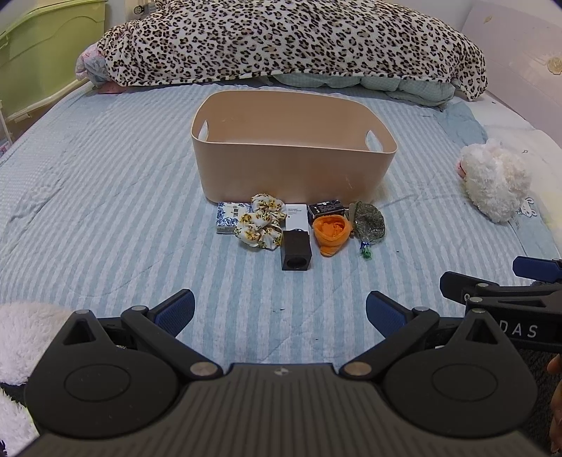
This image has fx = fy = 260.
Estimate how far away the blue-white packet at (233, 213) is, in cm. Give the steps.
Real span ~ 4.6 cm
Endpoints: (233, 234), (234, 202)
Apparent span = sqrt((234 - 233)**2 + (234 - 202)**2) = 32 px
Distance = focal length * real span / apparent span = 260 * 4.6 / 32 = 37.4 cm
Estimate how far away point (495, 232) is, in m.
0.384
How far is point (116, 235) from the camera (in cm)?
32.8
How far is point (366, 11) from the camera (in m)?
0.582
